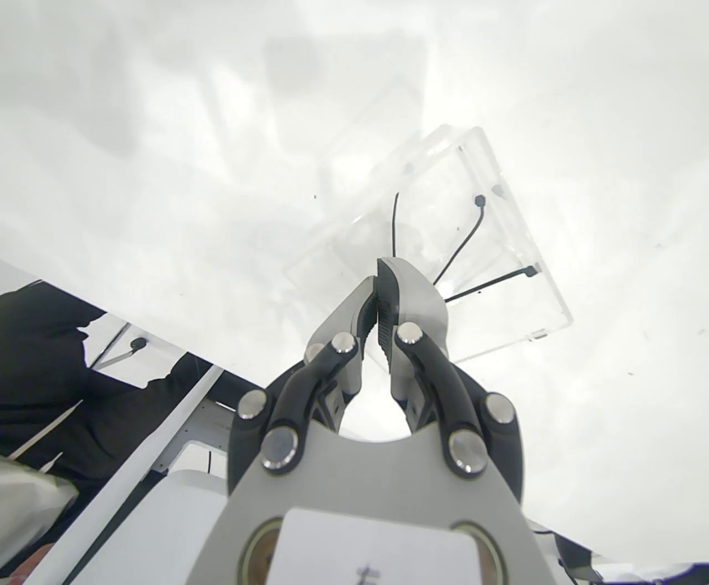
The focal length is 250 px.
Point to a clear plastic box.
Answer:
(546,302)

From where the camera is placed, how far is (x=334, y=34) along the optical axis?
9.7cm

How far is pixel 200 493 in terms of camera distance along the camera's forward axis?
0.986ft

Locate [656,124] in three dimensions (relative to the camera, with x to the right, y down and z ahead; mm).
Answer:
(114, -61, 100)

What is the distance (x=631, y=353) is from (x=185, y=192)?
11.64 inches

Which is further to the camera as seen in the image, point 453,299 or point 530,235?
point 453,299

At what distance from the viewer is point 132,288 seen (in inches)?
7.26

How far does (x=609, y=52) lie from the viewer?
0.298ft

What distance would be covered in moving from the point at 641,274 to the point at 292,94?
0.655ft

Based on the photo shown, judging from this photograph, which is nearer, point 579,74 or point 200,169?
point 579,74

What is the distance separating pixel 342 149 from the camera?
0.118 m

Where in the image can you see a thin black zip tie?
(394, 220)

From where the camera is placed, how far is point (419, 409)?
0.079 metres

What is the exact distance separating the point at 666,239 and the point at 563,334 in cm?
7.3

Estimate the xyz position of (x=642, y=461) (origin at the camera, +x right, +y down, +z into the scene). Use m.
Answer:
(0.252, 0.178, 0.232)

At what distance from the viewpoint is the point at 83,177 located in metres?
0.141

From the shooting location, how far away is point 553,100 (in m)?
0.100

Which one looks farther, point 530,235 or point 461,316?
point 461,316

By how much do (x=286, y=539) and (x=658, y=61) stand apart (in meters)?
0.182
